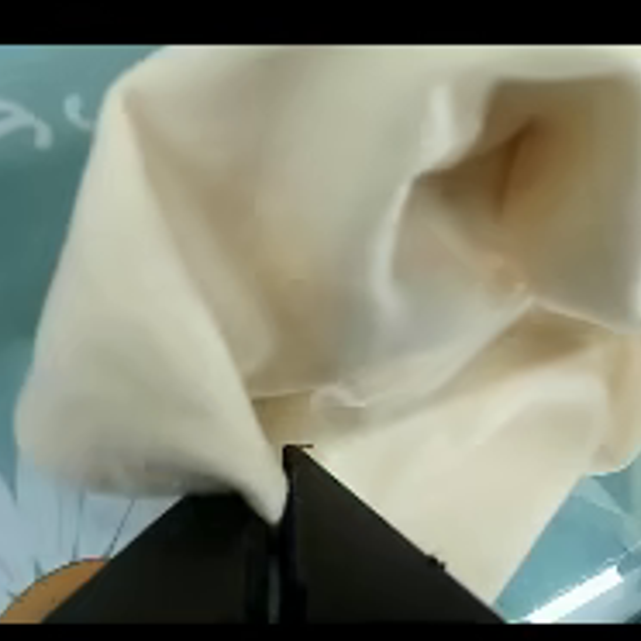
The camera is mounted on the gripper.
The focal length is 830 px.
- need distance the spot at (x=60, y=556) to the spot at (x=12, y=404)
In cm, please.
- 4.3 cm
- need distance the spot at (x=18, y=156) to the spot at (x=43, y=180)
In cm, please.
- 0.6 cm
- need distance the spot at (x=15, y=325) to the spot at (x=74, y=132)
In cm, please.
- 3.7 cm
